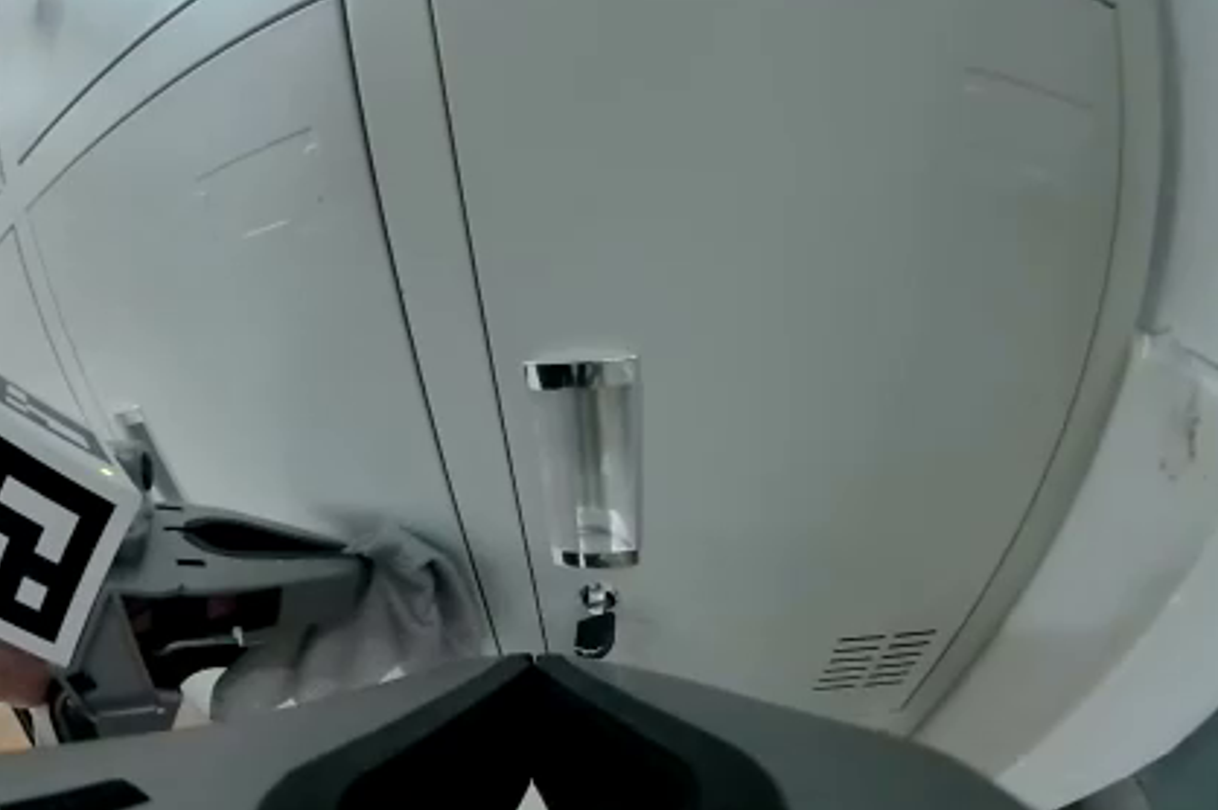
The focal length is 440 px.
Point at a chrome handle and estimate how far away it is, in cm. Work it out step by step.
Position in the image: (584, 455)
Edge pixels: (542, 466), (640, 461)
Size in pixels = sqrt((640 - 542)**2 + (466 - 461)**2) = 98 px
Physical size ~ 4.2 cm
Depth = focal length * physical size / size in pixels = 440 * 4.2 / 98 = 18.9 cm
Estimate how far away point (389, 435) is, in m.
0.197
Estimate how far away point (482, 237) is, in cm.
14.7
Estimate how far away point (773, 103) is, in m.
0.109
